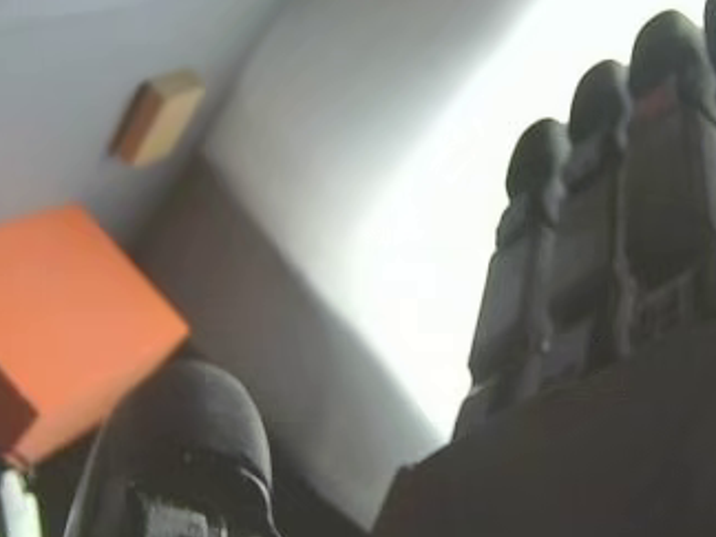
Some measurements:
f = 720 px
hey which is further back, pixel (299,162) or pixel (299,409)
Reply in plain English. I'd go with pixel (299,409).
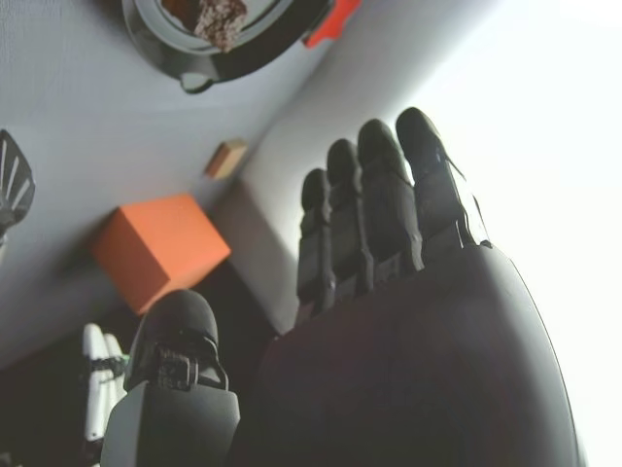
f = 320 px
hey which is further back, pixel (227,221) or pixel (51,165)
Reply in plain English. I'd go with pixel (227,221).
